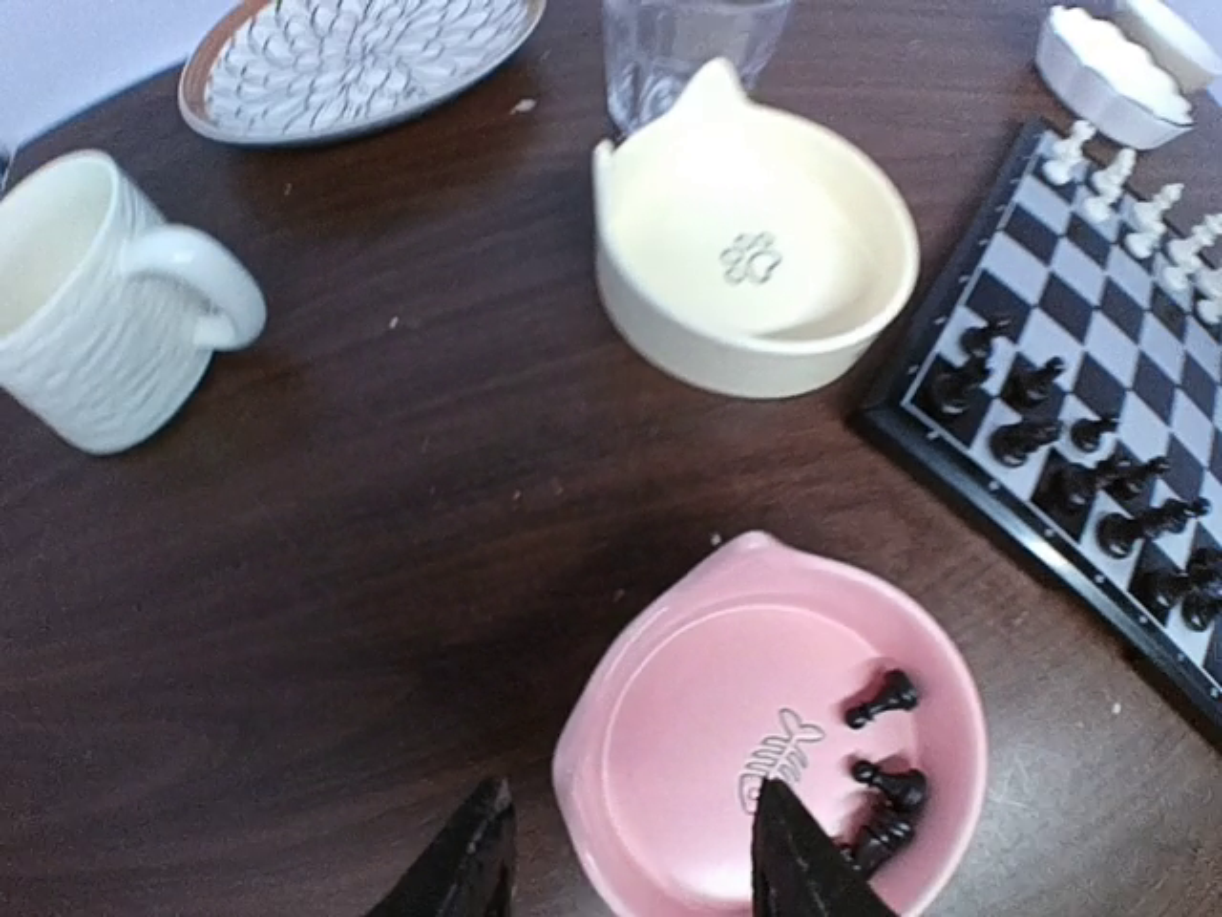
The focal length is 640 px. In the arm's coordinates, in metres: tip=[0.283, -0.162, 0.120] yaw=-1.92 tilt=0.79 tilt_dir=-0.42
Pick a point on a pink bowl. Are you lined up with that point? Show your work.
Pink bowl: pixel (753, 658)
Spot straight below the gripper: (614, 761)
Gap right in the image ~ 0.045 m
Gap up in the image ~ 0.032 m
Image right, in the arm's axes = (cos(yaw), sin(yaw)) = (cos(-1.92), sin(-1.92)) = (-0.342, -0.940)
Image up, in the arm's axes = (-sin(yaw), cos(yaw)) = (0.940, -0.342)
Move = gap right * image right + gap up * image up = 0.045 * (-0.342, -0.940) + 0.032 * (0.940, -0.342) = (0.015, -0.053) m
Goal = tip + move = (0.283, -0.162) + (0.015, -0.053) = (0.298, -0.215) m
Length of the move = sqrt(0.015**2 + (-0.053)**2) = 0.055 m
Lined up (within 0.02 m)? 0.055 >= 0.02, so no
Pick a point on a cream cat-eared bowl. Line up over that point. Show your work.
Cream cat-eared bowl: pixel (757, 256)
Spot straight below the gripper: (614, 761)
Gap right in the image ~ 0.056 m
Gap up in the image ~ 0.191 m
Image right, in the arm's axes = (cos(yaw), sin(yaw)) = (cos(-1.92), sin(-1.92)) = (-0.342, -0.940)
Image up, in the arm's axes = (-sin(yaw), cos(yaw)) = (0.940, -0.342)
Move = gap right * image right + gap up * image up = 0.056 * (-0.342, -0.940) + 0.191 * (0.940, -0.342) = (0.160, -0.118) m
Goal = tip + move = (0.283, -0.162) + (0.160, -0.118) = (0.443, -0.280) m
Length of the move = sqrt(0.160**2 + (-0.118)**2) = 0.199 m
Lined up to begin with (within 0.02 m)? 0.199 >= 0.02, so no
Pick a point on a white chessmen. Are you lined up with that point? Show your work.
White chessmen: pixel (1066, 151)
Spot straight below the gripper: (614, 761)
Gap right in the image ~ 0.263 m
Gap up in the image ~ 0.300 m
Image right, in the arm's axes = (cos(yaw), sin(yaw)) = (cos(-1.92), sin(-1.92)) = (-0.342, -0.940)
Image up, in the arm's axes = (-sin(yaw), cos(yaw)) = (0.940, -0.342)
Move = gap right * image right + gap up * image up = 0.263 * (-0.342, -0.940) + 0.300 * (0.940, -0.342) = (0.192, -0.350) m
Goal = tip + move = (0.283, -0.162) + (0.192, -0.350) = (0.475, -0.512) m
Length of the move = sqrt(0.192**2 + (-0.350)**2) = 0.399 m
Lined up (within 0.02 m)? 0.399 >= 0.02, so no
